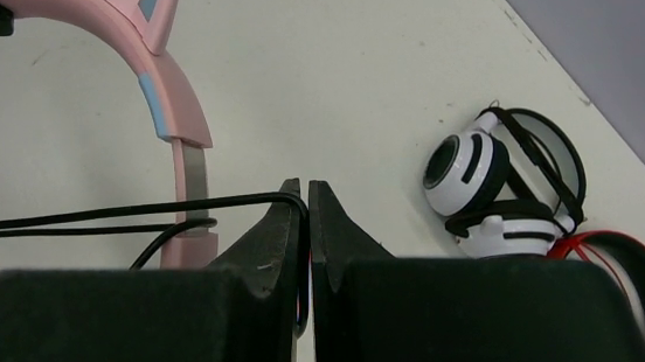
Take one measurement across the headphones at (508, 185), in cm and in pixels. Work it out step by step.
True span: about 13.8 cm
Edges: (467, 129), (552, 244)
Span in pixels = sqrt((552 - 467)^2 + (244 - 129)^2) = 143 px
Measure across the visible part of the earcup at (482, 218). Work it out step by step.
True span: about 10.2 cm
Edges: (445, 225), (548, 207)
Span in pixels = sqrt((548 - 445)^2 + (225 - 207)^2) = 105 px
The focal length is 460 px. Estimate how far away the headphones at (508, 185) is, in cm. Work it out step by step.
Depth = focal length * true span / span in pixels = 460 * 13.8 / 143 = 44.4 cm
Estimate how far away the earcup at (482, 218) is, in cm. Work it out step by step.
Depth = focal length * true span / span in pixels = 460 * 10.2 / 105 = 44.7 cm
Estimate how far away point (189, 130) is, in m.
0.147
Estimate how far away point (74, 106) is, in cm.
50.1
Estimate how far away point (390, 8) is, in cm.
61.7
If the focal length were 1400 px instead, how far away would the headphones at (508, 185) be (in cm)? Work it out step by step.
Depth = focal length * true span / span in pixels = 1400 * 13.8 / 143 = 135.1 cm
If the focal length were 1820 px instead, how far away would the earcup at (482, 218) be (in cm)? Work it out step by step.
Depth = focal length * true span / span in pixels = 1820 * 10.2 / 105 = 176.8 cm
